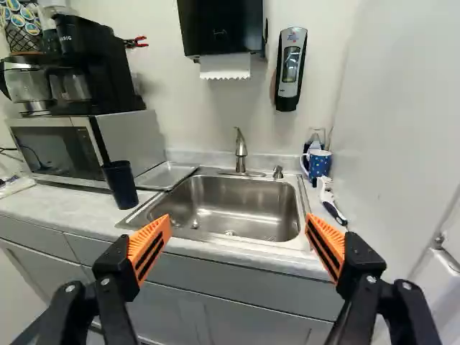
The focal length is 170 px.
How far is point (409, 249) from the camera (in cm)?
28.4
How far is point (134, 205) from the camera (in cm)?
66.4
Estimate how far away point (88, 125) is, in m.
0.618
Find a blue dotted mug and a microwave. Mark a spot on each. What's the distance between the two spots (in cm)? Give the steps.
Blue dotted mug: at (320, 158), depth ~ 75.4 cm
Microwave: at (65, 149), depth ~ 69.5 cm
Gap across the image ~ 107.4 cm
Depth gap = 75.4 - 69.5 = 5.9 cm
Straight-line distance = sqrt(gap across the image**2 + depth gap**2) = sqrt(107.4**2 + 5.9**2) = 107.6 cm
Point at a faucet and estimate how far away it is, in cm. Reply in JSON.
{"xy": [241, 150], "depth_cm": 67.2}
